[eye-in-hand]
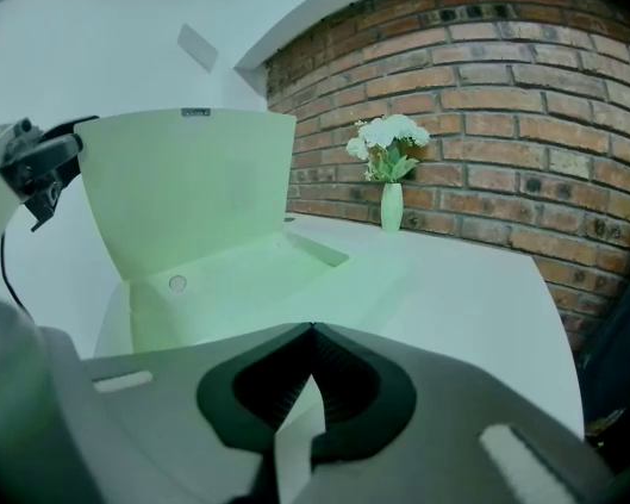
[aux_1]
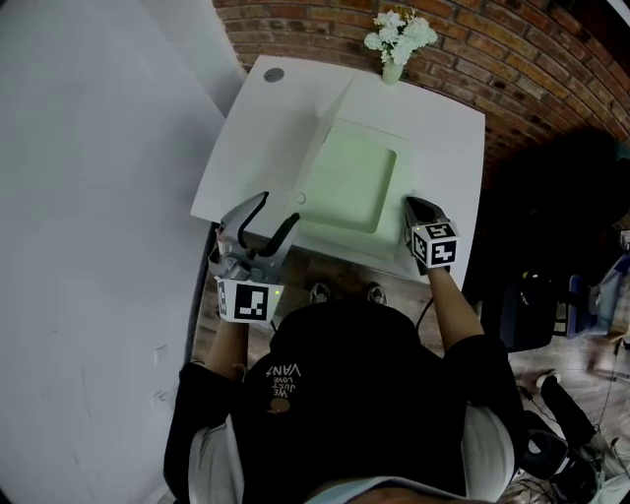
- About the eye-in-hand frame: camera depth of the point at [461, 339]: 0.151 m
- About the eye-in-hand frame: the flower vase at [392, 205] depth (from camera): 0.407 m
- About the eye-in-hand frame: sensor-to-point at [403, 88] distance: 0.306 m
